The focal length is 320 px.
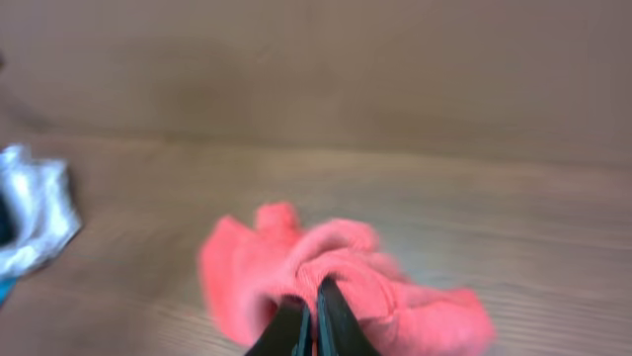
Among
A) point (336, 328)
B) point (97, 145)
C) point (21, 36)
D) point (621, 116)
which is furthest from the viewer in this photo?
point (97, 145)

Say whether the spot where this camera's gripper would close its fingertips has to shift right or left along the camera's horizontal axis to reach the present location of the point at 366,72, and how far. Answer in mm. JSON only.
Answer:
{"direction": "right", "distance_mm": 89}

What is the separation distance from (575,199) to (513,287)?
0.703ft

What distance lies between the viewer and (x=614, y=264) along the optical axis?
0.497m

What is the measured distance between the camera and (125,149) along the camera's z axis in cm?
80.0

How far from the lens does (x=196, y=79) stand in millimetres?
625

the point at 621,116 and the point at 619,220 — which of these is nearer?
the point at 621,116

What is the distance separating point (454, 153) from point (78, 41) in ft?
2.500

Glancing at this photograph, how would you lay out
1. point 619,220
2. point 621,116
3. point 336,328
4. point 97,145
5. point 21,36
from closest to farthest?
point 336,328 → point 621,116 → point 619,220 → point 21,36 → point 97,145

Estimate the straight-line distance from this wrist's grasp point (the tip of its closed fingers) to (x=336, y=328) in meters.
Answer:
0.033

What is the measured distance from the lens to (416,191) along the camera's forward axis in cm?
62.1

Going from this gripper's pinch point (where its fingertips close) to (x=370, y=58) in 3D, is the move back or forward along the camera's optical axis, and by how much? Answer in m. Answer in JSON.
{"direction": "forward", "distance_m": 0.410}

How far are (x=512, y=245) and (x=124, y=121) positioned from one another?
2.922 ft

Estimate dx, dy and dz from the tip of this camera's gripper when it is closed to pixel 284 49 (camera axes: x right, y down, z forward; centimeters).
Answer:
(-4.6, -24.2, 42.9)

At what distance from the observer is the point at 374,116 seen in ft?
1.992

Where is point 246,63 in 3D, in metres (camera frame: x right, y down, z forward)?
(-0.118, -0.199, 0.565)

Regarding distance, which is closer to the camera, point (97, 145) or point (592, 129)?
point (592, 129)

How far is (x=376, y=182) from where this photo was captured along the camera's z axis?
25.41 inches

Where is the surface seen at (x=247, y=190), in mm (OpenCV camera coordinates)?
(-139, 29, 678)

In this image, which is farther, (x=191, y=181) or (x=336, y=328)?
(x=191, y=181)

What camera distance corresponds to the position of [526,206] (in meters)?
0.573

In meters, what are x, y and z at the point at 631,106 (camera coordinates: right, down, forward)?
(0.479, -0.106, 0.478)

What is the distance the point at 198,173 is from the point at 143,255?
204 millimetres

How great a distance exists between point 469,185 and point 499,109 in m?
0.153

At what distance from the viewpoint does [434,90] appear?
52.8cm

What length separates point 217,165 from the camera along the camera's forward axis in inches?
28.67
